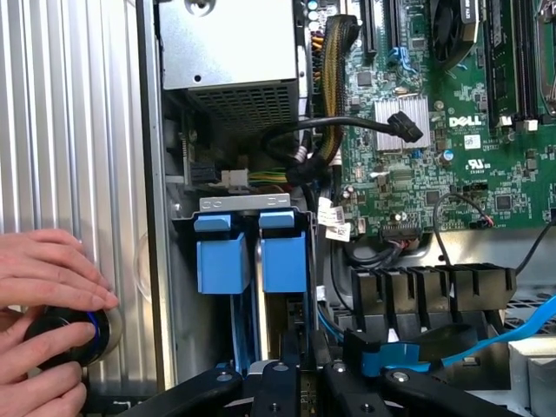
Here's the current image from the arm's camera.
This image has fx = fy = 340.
Depth-wise, which is further back, the spot at (52, 129) or the spot at (192, 91)?
=> The spot at (52, 129).
Depth-wise, which is further back, the spot at (285, 81) or the spot at (178, 268)?
=> The spot at (178, 268).
Depth-wise, which is further back, the spot at (204, 298) or the spot at (402, 265)?
=> The spot at (402, 265).
Looking at this photo, what's the depth of the spot at (482, 42)? In centimetres, please.
=> 28.9 cm.
The spot at (482, 42) from the spot at (285, 81), distance? In centimetres, please.
=> 23.3 cm.
